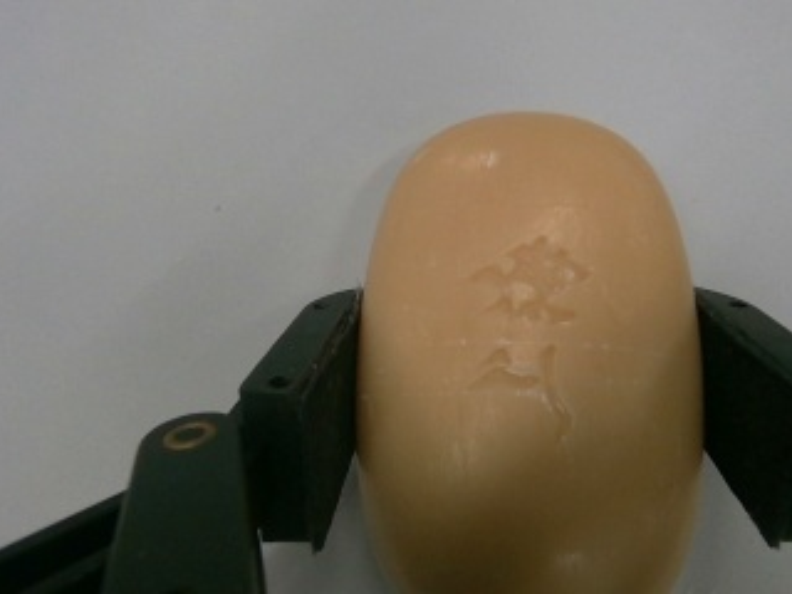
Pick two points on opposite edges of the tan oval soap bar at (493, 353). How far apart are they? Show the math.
True size ≈ 5.1 cm
Edges: (362, 353), (699, 353)
Size in the image = 699 - 362 = 337 px
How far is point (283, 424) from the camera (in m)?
0.07
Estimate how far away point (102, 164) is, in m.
0.12
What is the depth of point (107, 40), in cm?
13.1
